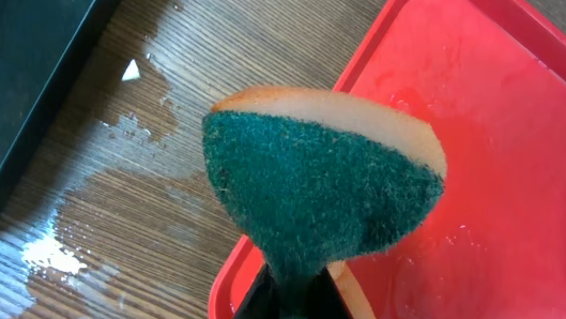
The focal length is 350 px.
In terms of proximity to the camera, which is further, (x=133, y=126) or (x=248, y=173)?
(x=133, y=126)

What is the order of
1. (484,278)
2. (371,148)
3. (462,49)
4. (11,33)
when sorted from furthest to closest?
(484,278)
(462,49)
(11,33)
(371,148)

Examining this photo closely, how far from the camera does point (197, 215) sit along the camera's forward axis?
0.226m

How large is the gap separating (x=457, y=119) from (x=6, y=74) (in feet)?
0.924

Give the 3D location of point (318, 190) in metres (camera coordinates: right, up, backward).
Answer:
(0.007, -0.006, -0.069)

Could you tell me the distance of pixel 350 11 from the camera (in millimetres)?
221

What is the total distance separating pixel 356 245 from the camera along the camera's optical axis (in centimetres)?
7.3

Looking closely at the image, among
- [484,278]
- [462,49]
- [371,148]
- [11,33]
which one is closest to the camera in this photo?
[371,148]

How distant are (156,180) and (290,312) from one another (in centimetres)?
16.6

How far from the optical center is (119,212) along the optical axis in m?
0.220

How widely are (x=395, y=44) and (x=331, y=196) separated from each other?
189 millimetres

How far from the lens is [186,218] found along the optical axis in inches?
8.88

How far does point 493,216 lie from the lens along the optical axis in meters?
0.253

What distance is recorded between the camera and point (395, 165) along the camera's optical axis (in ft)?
0.222

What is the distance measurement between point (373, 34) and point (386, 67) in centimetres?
2.7

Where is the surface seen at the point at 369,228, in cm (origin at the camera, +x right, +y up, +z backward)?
(1.8, -1.4, -7.2)

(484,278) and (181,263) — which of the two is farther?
(484,278)

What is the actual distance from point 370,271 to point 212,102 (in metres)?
0.160

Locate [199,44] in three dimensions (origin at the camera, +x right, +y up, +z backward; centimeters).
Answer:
(-5.1, 7.0, -21.3)

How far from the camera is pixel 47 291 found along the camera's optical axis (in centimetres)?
22.1

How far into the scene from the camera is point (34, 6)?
197mm

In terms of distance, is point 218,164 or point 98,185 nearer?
point 218,164

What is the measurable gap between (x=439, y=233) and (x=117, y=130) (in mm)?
229
